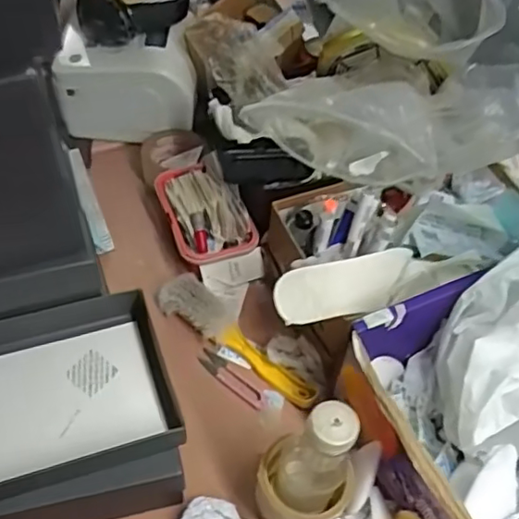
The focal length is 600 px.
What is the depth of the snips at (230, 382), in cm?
69.6
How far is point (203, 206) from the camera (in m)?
0.75
